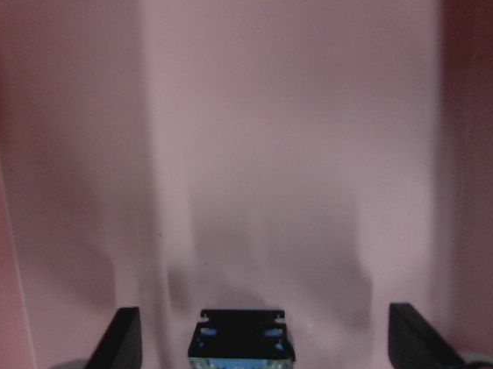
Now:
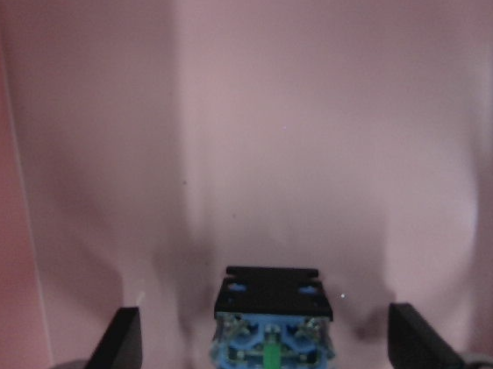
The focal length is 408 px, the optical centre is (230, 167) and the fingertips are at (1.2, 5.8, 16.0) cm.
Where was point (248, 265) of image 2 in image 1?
[221, 307]
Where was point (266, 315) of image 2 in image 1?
[232, 359]
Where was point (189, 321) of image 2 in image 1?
[168, 357]
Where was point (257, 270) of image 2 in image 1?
[229, 312]
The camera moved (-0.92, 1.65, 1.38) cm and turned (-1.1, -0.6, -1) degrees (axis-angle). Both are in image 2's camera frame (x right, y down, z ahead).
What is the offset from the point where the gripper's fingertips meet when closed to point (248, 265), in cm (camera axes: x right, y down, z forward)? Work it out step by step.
Same point in image 1: (221, 307)
Lens distortion: small
Corrected for the turn = (221, 307) rotated by (1.1, 0.6, 1) degrees = (223, 298)
Shift in y = 298 − 265 = 33 px
Pixels from centre = 298 − 167 = 131 px
Depth = (focal length × move down − pixels from centre × move ahead) ÷ shift = (408 × 1.65 − 131 × 1.38) ÷ 33 = (673.2 − 180.78) ÷ 33 = 492.42 ÷ 33 = 14.9 cm
Right of the camera = (x − centre x) × depth ÷ focal length = (248 − 230) × 14.9 ÷ 408 = 0.7 cm
Down from the camera = (y − centre y) × depth ÷ focal length = (265 − 167) × 14.9 ÷ 408 = 3.6 cm
Offset = (right, down, depth) − fingertips = (0.7, 3.6, 14.9) − (1.2, 5.8, 16.0) = (-0.5, -2.2, -1.1) cm
Would closing now pinch that exact spot? no
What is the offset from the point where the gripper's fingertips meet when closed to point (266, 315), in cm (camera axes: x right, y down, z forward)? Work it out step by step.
Same point in image 1: (232, 359)
Lens distortion: small
Corrected for the turn = (232, 359) rotated by (1.1, 0.6, 1) degrees = (233, 350)
Shift in y = 350 − 315 = 35 px
Pixels from centre = 350 − 167 = 183 px
Depth = (focal length × move down − pixels from centre × move ahead) ÷ shift = (408 × 1.65 − 183 × 1.38) ÷ 35 = (673.2 − 252.54) ÷ 35 = 420.66 ÷ 35 = 12.0 cm
Right of the camera = (x − centre x) × depth ÷ focal length = (266 − 230) × 12.0 ÷ 408 = 1.1 cm
Down from the camera = (y − centre y) × depth ÷ focal length = (315 − 167) × 12.0 ÷ 408 = 4.4 cm
Offset = (right, down, depth) − fingertips = (1.1, 4.4, 12.0) − (1.2, 5.8, 16.0) = (-0.1, -1.4, -4.0) cm
Would closing now pinch that exact spot? no
